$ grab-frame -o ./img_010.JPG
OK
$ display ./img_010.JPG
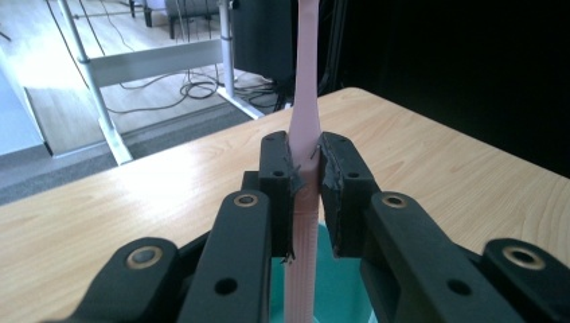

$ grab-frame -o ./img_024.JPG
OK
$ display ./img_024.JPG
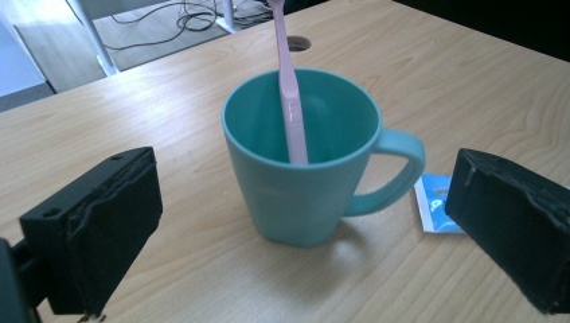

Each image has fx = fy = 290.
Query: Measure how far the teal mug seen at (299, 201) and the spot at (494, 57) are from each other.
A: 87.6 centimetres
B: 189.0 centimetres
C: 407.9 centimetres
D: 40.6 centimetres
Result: D
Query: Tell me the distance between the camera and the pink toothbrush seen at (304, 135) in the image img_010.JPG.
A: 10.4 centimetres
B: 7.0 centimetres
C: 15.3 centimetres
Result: A
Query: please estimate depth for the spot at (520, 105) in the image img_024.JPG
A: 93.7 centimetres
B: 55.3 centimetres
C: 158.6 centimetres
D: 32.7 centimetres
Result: D
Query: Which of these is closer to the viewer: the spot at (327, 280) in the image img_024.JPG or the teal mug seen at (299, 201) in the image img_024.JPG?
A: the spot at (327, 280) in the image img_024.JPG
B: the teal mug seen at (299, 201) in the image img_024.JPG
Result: B
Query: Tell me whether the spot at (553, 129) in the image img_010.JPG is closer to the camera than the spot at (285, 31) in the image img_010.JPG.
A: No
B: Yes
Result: B
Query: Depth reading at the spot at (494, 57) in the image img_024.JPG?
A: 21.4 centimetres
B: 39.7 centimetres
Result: B
